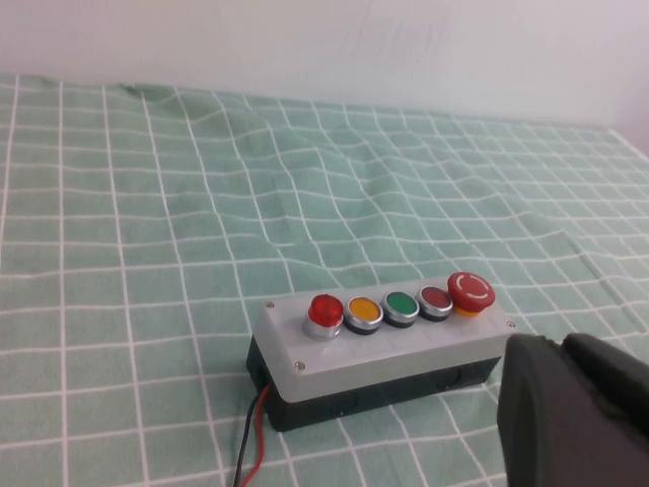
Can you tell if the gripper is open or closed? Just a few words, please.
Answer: Can't tell from this view
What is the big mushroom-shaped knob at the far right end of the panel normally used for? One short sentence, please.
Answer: It is normally used as an emergency stop to shut a machine down quickly.
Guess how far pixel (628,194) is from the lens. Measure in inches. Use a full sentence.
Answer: From the viewpoint of this photo, pixel (628,194) is 35 inches away.
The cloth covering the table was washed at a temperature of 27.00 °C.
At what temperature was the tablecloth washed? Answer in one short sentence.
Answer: The tablecloth was washed at 27.00 °C.
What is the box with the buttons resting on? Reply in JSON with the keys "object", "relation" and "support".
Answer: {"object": "button box", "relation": "on", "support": "green checked cloth"}
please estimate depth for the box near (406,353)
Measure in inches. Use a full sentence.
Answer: The camera depth at the box near (406,353) is 18 inches.
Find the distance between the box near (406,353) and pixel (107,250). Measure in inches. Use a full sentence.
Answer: The real-world distance between the box near (406,353) and pixel (107,250) is approximately 11 inches.
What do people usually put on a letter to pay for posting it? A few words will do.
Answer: A postage stamp
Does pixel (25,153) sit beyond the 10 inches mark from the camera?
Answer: yes
